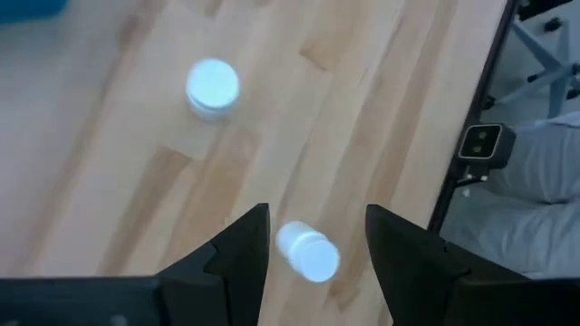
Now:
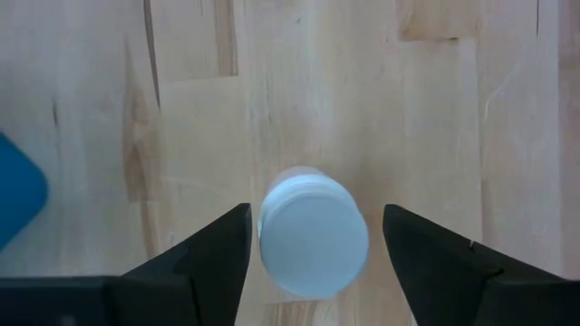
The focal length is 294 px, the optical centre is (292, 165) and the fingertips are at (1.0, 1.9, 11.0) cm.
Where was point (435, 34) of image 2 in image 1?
[318, 60]
